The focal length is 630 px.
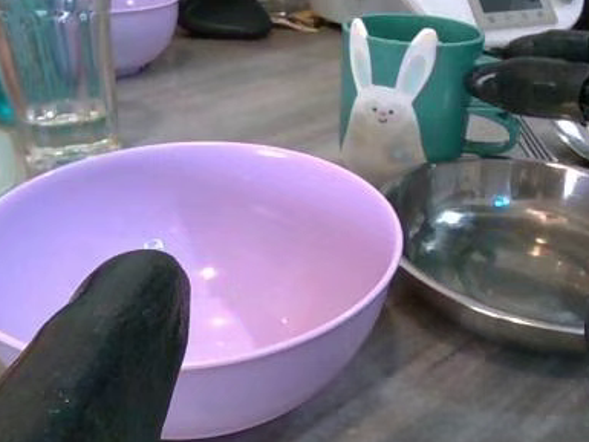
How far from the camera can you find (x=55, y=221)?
0.786 feet

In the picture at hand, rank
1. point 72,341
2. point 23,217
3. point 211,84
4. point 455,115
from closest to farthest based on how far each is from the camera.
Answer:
point 72,341 → point 23,217 → point 455,115 → point 211,84

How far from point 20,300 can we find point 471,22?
54.7cm

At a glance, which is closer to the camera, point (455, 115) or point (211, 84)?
point (455, 115)

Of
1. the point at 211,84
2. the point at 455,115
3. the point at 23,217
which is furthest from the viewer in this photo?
the point at 211,84

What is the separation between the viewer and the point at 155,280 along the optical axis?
8.9 cm

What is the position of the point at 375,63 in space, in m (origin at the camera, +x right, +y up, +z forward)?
(0.044, 0.083, 0.334)

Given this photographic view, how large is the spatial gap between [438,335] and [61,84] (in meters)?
0.27

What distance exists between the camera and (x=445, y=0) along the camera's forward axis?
0.62 m

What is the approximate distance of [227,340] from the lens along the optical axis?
25.3 centimetres

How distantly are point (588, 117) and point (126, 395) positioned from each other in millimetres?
287

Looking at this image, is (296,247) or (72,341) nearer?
(72,341)

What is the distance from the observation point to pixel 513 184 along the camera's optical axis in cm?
34.1

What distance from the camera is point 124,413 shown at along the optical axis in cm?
7.3

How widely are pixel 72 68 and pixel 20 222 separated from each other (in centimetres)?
19.0

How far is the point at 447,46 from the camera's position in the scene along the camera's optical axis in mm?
317

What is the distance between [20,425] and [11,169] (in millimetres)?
274

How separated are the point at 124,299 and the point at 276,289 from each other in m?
0.18

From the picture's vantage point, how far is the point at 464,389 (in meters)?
0.23

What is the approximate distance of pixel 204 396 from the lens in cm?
17.3

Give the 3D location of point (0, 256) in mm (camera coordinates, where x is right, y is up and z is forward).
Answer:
(-97, -12, 213)

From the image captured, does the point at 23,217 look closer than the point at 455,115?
Yes

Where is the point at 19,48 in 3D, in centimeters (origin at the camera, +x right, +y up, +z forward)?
(-15.5, 9.8, 37.2)
